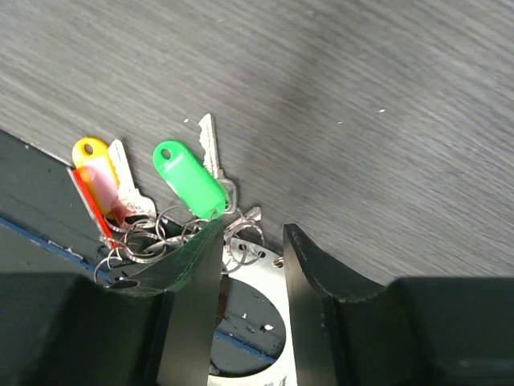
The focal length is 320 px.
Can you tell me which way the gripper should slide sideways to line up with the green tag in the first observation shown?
Left
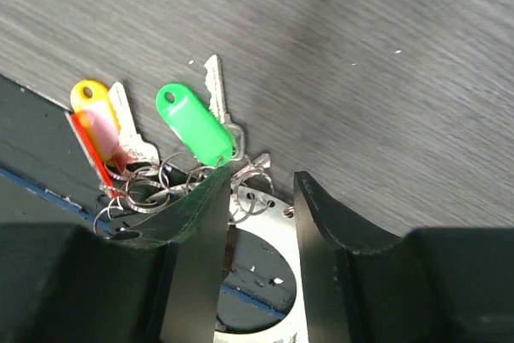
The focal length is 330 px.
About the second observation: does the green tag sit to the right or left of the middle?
Left
